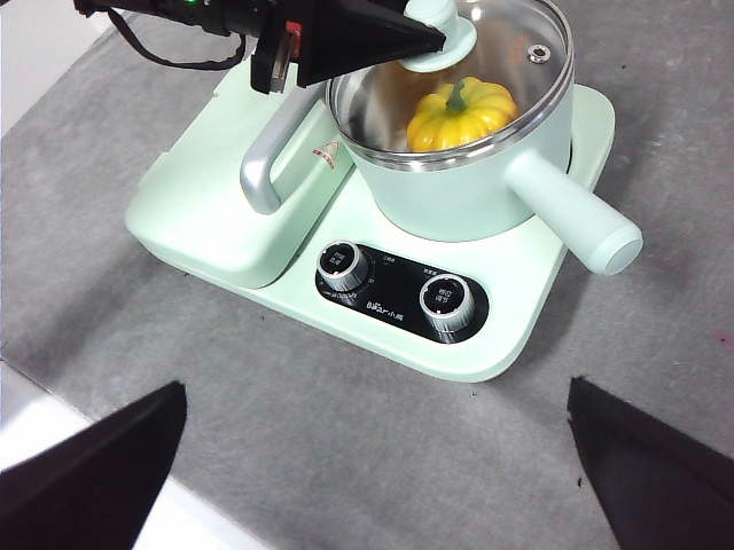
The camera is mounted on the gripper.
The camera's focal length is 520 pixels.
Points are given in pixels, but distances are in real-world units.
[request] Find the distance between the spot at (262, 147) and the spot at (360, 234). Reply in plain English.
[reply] The distance is about 0.096 meters.
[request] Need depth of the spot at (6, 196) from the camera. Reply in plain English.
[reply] It's about 0.678 meters away.
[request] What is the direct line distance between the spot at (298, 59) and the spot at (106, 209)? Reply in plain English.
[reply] About 0.400 meters, straight-line.
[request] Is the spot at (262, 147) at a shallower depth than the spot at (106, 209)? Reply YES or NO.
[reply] YES.
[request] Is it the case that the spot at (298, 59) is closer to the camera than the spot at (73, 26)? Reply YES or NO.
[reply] YES.
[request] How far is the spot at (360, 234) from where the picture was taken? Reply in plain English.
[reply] Around 0.398 meters.
